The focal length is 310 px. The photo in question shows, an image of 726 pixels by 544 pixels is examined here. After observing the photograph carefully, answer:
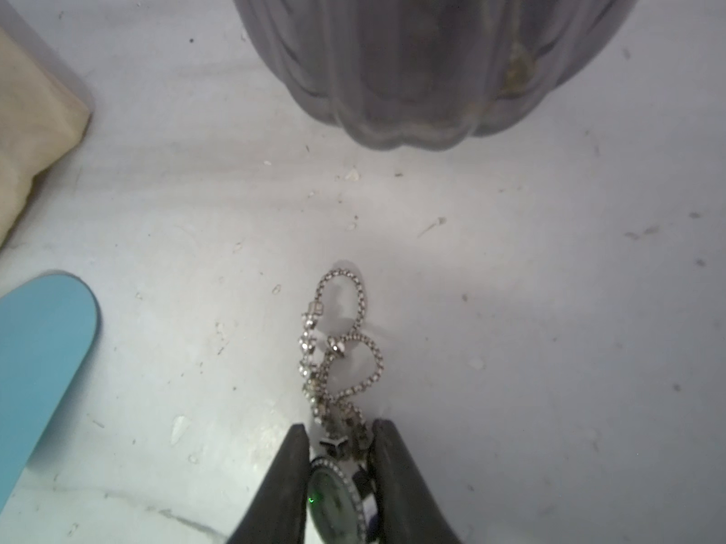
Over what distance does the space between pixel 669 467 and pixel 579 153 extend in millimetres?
84

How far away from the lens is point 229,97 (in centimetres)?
11.2

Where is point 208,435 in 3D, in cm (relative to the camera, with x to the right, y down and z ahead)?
(-5.6, 5.5, 10.8)

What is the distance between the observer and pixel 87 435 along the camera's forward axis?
0.375 feet

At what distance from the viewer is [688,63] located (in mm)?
94

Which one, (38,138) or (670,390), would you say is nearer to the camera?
(670,390)

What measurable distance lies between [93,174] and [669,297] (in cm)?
20.6

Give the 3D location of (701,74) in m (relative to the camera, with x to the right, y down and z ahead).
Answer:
(0.095, -0.052, 0.093)

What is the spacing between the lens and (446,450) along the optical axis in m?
0.10

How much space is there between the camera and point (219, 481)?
0.349 feet

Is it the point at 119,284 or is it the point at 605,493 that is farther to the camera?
the point at 119,284

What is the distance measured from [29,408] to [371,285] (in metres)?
0.13

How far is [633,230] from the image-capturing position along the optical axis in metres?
0.09

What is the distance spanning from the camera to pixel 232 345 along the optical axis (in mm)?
108

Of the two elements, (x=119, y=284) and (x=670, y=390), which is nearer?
(x=670, y=390)

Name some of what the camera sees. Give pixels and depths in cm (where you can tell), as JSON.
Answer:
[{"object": "vase", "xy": [428, 70]}, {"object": "watch", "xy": [332, 505], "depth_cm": 8.0}]

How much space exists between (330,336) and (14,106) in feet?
0.54

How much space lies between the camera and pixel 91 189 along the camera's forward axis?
0.391ft
